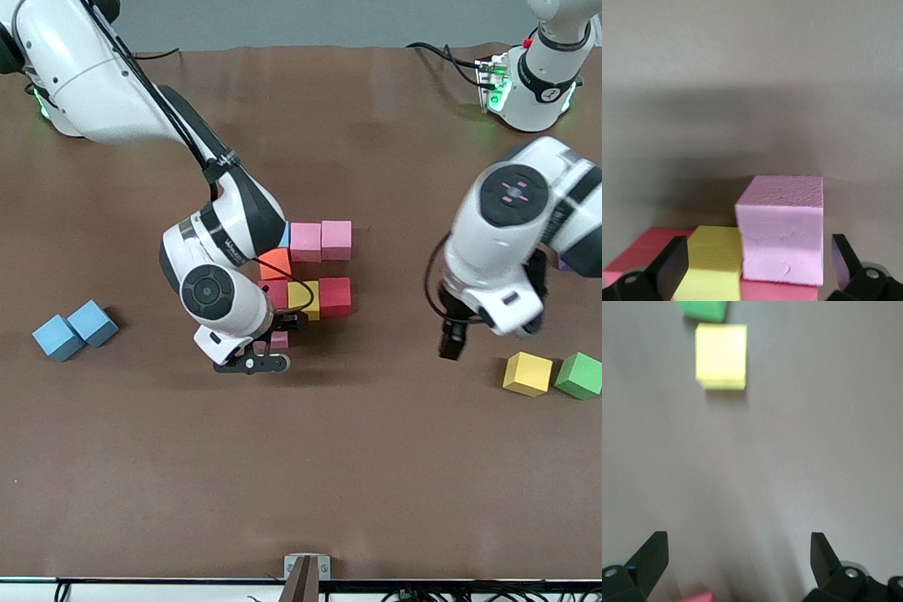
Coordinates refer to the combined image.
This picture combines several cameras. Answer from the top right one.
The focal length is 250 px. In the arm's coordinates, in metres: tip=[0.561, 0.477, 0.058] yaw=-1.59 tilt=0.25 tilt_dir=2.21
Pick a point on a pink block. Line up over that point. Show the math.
Pink block: at (781, 228)
Going straight down, the gripper lands at: (760, 239)
Error right in the picture ≈ 0.015 m
Error up in the picture ≈ 0.011 m
Picture right, in the arm's axes = (cos(yaw), sin(yaw)) = (cos(-1.59), sin(-1.59)) = (-0.019, -1.000)
Picture up, in the arm's axes = (-sin(yaw), cos(yaw)) = (1.000, -0.019)
Move = error right × picture right + error up × picture up = 0.015 × (-0.019, -1.000) + 0.011 × (1.000, -0.019) = (0.011, -0.015) m
Target = tip + move = (0.561, 0.477) + (0.011, -0.015) = (0.572, 0.462) m
Distance to move = √(0.011² + (-0.015)²) = 0.019 m
Lined up before the move (within 0.02 m)? 0.019 < 0.02, so yes
